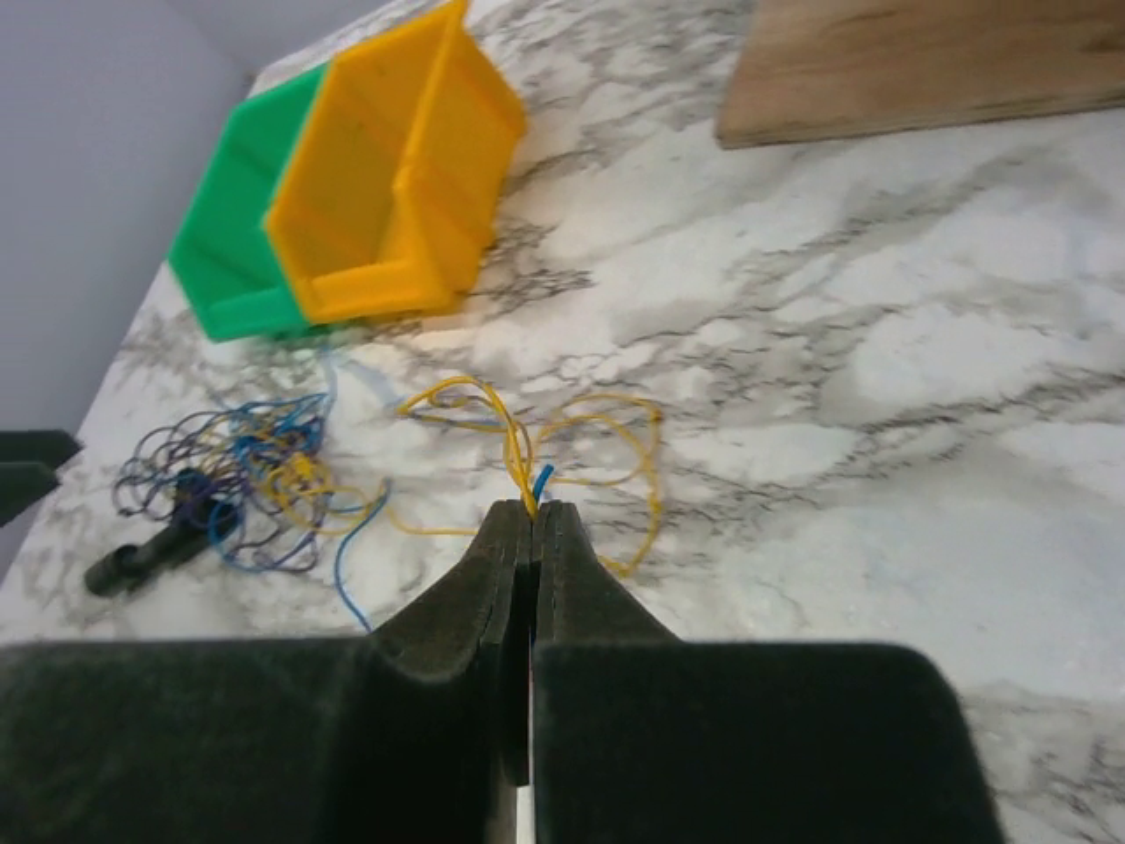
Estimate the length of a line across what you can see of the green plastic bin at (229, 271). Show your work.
True span ≈ 18.1 cm
Opposite edges: (235, 336), (251, 99)
Apparent span = √((251 - 235)² + (336 - 99)²) = 238 px
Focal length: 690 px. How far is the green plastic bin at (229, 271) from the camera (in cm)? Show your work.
Depth = focal length × true span / apparent span = 690 × 18.1 / 238 = 52.5 cm
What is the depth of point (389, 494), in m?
0.385
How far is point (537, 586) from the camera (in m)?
0.094
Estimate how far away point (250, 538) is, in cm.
43.8
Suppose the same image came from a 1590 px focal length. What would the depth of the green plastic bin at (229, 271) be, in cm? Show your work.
Depth = focal length × true span / apparent span = 1590 × 18.1 / 238 = 120.9 cm
